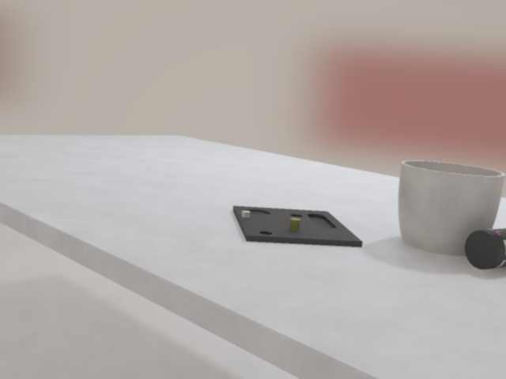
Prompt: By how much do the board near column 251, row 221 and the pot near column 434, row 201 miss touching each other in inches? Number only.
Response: 3

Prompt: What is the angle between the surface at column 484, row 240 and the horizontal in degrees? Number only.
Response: 90

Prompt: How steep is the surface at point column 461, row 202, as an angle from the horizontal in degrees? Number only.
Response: 87

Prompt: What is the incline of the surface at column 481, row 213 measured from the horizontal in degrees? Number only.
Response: 85

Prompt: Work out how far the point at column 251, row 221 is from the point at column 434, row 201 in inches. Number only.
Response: 10

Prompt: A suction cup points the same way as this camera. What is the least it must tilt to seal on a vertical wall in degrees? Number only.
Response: 10

